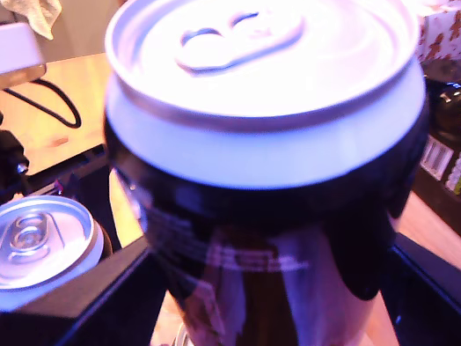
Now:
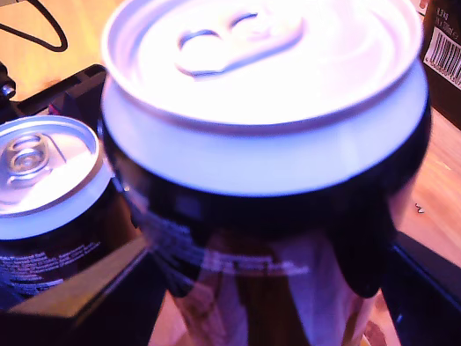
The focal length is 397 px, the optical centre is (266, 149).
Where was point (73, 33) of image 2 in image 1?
[85, 97]
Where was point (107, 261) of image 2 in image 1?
on the gripper
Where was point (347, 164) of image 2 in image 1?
moved
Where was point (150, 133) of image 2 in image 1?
moved
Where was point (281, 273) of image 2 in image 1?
moved
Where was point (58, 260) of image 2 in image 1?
hidden
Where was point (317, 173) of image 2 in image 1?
moved
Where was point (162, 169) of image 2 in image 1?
moved
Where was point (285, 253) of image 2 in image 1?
moved
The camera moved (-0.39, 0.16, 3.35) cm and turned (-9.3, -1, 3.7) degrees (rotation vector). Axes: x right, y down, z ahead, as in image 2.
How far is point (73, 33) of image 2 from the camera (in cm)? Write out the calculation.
In image 1: (85, 97)
Lens distortion: small
Without the rotation = (85, 97) rotated by (9.3, 1, -3.7) degrees = (82, 42)
Shift in x = 82 − 73 = 9 px, too small to triangulate
Depth ≈ 53.2 cm
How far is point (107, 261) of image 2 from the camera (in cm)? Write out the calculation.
In image 1: it moves with the camera, so can't triangulate
Depth ≈ 10.0 cm
